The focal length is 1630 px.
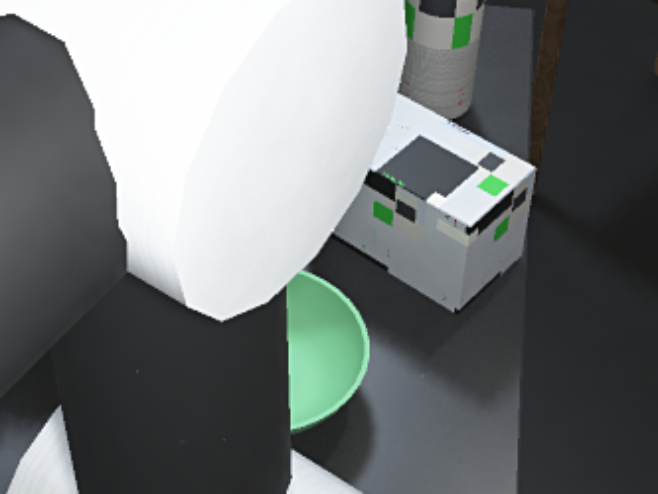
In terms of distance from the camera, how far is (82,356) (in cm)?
52.3

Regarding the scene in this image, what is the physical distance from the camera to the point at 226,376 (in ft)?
1.743

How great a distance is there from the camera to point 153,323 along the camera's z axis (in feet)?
1.640

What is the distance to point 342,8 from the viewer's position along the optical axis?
436 millimetres

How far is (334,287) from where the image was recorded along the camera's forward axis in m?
0.978

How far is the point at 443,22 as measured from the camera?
42.11 inches

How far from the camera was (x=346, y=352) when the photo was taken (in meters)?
0.963
